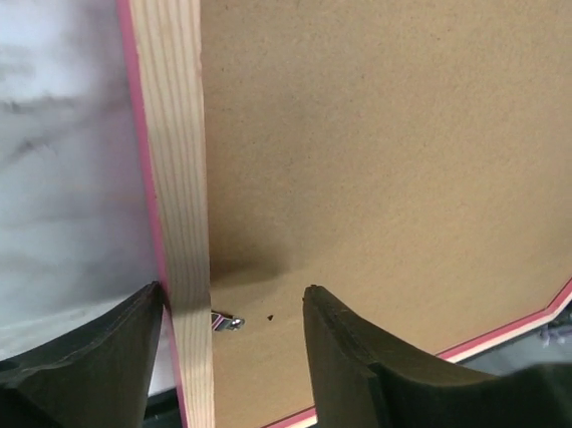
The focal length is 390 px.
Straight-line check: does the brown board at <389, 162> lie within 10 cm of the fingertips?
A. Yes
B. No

A.

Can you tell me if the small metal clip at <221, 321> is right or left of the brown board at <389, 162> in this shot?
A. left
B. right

A.

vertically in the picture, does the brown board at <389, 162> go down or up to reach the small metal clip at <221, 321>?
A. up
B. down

B.

